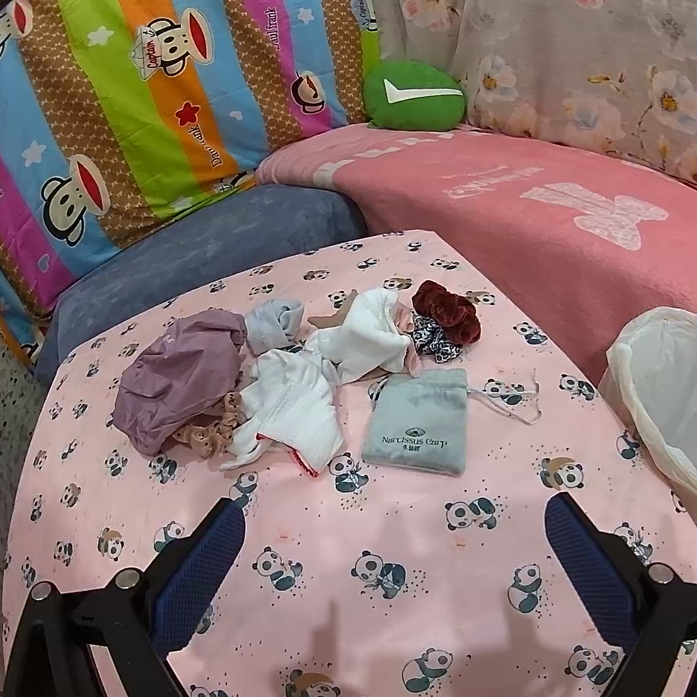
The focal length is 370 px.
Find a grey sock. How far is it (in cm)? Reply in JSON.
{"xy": [274, 321], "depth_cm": 34.4}
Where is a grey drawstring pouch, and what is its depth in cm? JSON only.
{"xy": [418, 423], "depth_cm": 28.2}
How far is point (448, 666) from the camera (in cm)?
17.0
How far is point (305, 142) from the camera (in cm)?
89.6
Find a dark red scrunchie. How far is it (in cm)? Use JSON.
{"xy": [445, 312], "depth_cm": 31.7}
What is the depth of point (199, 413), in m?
0.259
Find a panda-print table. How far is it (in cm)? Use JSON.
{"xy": [376, 551], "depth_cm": 22.6}
